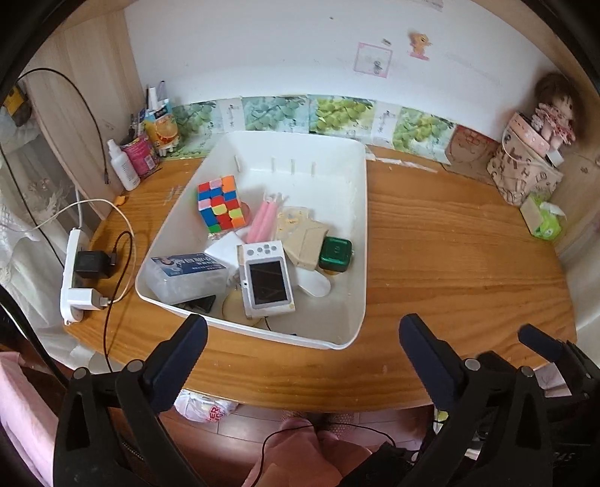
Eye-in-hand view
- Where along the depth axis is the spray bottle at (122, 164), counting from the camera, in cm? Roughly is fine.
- 36 cm from the camera.
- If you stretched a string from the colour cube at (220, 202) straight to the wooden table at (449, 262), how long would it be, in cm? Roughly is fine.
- About 36 cm.
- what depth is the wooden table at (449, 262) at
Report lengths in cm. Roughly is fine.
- Around 33 cm.
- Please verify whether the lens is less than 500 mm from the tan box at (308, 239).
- yes
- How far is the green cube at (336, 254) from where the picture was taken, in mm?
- Its depth is about 280 mm.
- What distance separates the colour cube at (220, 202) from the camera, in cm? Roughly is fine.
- That's 29 cm.
